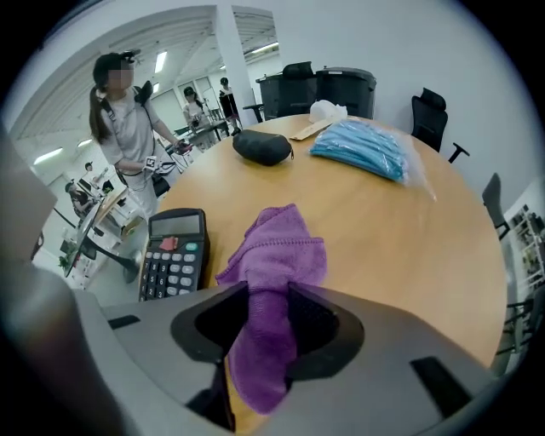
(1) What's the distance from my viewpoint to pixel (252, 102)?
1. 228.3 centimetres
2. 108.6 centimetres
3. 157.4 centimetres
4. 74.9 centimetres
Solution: 3
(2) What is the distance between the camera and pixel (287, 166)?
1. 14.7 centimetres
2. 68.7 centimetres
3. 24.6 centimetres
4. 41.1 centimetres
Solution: 3
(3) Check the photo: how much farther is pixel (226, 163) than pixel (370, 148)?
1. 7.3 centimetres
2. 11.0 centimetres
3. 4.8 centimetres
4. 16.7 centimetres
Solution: 2
